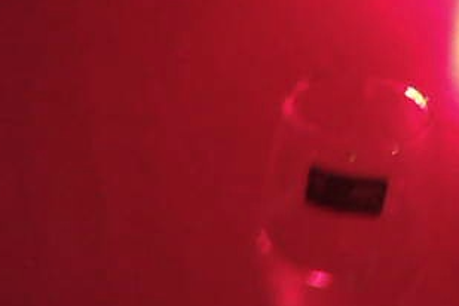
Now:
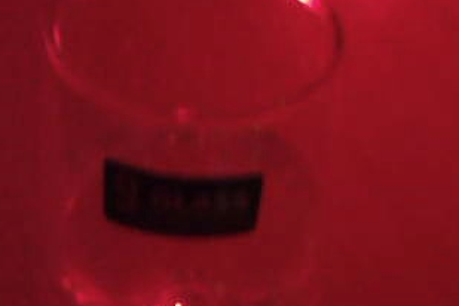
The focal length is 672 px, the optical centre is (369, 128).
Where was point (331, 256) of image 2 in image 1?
out of view
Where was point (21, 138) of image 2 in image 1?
[196, 239]
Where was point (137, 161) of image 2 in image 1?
[326, 167]
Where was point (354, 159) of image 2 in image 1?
[447, 270]
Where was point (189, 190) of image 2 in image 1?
[350, 184]
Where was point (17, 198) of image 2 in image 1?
[192, 279]
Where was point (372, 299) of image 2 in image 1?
out of view
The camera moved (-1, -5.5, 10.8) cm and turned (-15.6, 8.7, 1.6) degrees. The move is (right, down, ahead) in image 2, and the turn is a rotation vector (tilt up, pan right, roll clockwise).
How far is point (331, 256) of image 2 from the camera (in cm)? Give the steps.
In image 1: out of view, so can't triangulate
Depth: about 37.1 cm
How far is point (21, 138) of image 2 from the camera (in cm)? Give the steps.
In image 1: (196, 239)
Lens distortion: small
With the camera's turn undone = (196, 239) rotated by (15.6, -8.7, -1.6) degrees = (84, 62)
Disparity in y = 62 - 138 = -76 px
Pixels from centre = 62 - 128 = -66 px
Depth = (focal length * move down - pixels from centre * move ahead) / disparity = (672 * (-5.5) - (-66) * 10.8) / (-76) = (-3696 - (-712.8)) / (-76) = -2983.2 / (-76) = 39.3 cm
